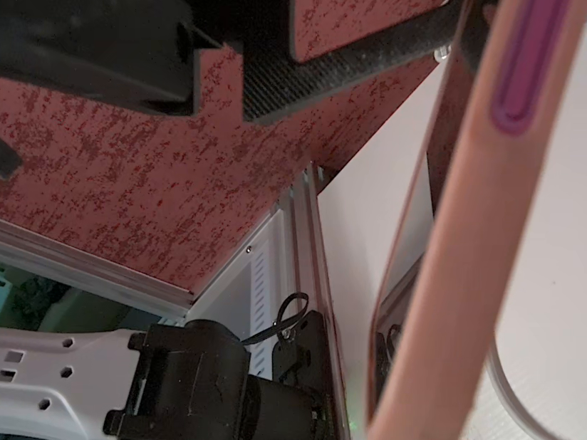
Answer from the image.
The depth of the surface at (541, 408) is 24.8 centimetres.
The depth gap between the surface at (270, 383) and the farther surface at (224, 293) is 30.2 centimetres.
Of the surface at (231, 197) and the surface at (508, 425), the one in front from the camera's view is the surface at (508, 425).
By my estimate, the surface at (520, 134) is 5.5 centimetres from the camera.
